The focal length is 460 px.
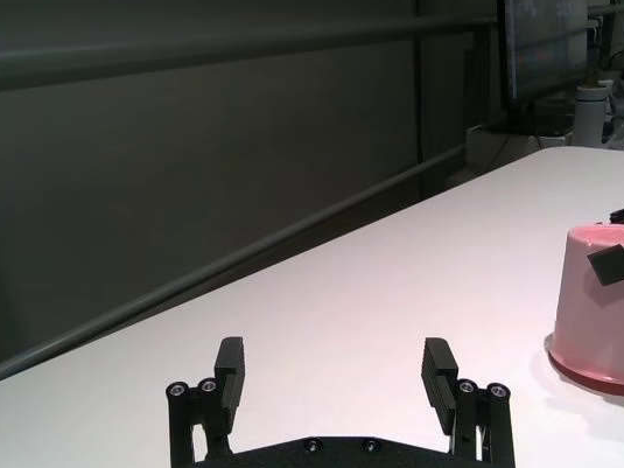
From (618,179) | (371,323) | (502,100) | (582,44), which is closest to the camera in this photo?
(371,323)

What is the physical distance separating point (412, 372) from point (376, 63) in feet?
3.742

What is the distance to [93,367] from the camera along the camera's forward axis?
354 millimetres

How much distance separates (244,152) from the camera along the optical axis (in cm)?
101.7

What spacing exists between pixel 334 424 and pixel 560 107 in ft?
4.336

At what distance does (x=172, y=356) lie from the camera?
35.7 cm

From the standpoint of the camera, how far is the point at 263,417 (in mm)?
289

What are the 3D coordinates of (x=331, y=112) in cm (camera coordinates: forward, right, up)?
(120.2, 5.2, 32.0)

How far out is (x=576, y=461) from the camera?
0.238 metres

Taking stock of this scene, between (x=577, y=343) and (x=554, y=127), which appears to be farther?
(x=554, y=127)

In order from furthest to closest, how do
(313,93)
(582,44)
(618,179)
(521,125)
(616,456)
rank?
1. (582,44)
2. (521,125)
3. (313,93)
4. (618,179)
5. (616,456)

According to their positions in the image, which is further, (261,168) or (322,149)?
(322,149)

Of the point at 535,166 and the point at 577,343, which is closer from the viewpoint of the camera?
the point at 577,343

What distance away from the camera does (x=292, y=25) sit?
1.054 metres

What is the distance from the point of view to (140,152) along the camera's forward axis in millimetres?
838

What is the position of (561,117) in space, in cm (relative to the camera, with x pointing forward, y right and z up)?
(126.6, 69.7, 32.6)

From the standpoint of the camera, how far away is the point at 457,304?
385 mm

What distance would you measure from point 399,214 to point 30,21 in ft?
2.038

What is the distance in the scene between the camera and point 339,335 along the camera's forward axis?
0.361 metres

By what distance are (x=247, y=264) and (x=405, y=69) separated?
0.810 m

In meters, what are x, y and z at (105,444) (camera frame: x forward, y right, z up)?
(0.280, -0.127, -0.129)

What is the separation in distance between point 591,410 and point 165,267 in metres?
0.810

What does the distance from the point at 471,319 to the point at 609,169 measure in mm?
468
